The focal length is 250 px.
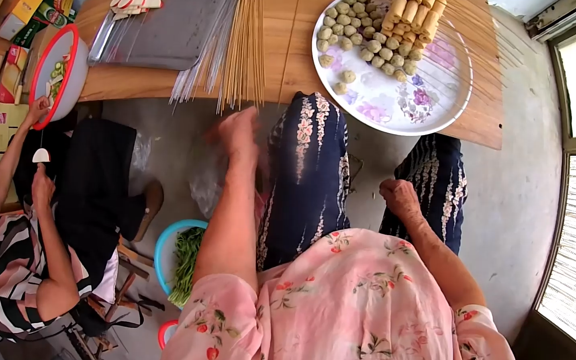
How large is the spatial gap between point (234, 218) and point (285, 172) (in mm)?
98

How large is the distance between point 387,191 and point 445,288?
250 millimetres

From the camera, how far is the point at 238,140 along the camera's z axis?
39.2 cm

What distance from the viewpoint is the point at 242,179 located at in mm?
374

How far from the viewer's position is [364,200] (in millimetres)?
763

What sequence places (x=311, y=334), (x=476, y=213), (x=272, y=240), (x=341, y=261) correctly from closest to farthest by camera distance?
(x=311, y=334) < (x=341, y=261) < (x=272, y=240) < (x=476, y=213)

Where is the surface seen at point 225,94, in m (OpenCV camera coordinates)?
(-0.133, -0.180, 0.492)

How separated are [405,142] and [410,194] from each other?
1.280 ft

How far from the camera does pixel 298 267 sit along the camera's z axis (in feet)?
1.06

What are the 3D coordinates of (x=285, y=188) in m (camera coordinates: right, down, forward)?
(-0.004, 0.012, 0.358)

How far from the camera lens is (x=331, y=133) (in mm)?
351

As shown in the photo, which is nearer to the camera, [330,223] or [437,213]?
[330,223]

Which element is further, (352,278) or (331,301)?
(352,278)

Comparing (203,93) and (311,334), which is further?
(203,93)

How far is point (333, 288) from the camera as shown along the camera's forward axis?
0.27m

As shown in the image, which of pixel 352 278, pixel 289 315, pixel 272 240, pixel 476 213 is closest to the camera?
pixel 289 315

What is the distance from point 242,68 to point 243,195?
0.941ft

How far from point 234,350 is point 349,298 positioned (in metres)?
0.14

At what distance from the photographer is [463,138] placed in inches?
17.37

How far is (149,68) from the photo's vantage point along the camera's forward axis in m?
0.52

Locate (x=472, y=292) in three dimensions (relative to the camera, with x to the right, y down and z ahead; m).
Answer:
(0.270, 0.166, 0.261)

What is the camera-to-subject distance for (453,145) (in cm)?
48.1

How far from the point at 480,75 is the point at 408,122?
0.750 ft
